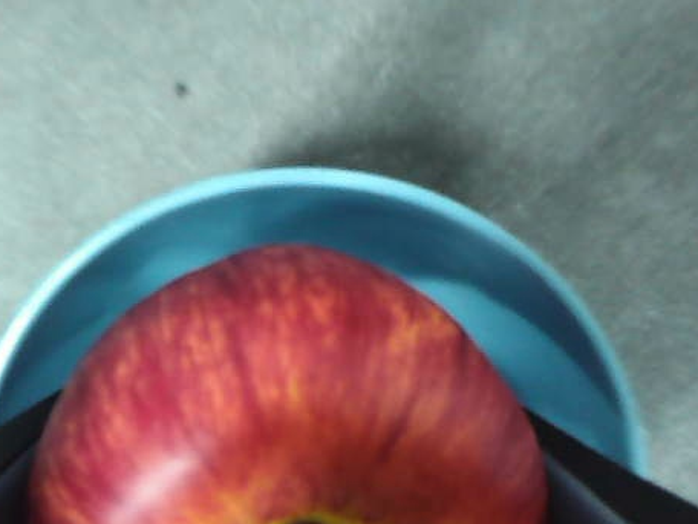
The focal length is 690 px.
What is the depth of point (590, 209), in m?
0.169
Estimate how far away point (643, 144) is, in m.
0.167
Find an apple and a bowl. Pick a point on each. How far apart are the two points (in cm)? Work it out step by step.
Apple: pixel (288, 415), depth ~ 7.5 cm
Bowl: pixel (528, 320), depth ~ 12.7 cm
Gap across the image ~ 4.5 cm
Depth gap = 12.7 - 7.5 = 5.2 cm
Total distance = sqrt(gap across the image**2 + depth gap**2) = sqrt(4.5**2 + 5.2**2) = 6.9 cm
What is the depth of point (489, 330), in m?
0.140
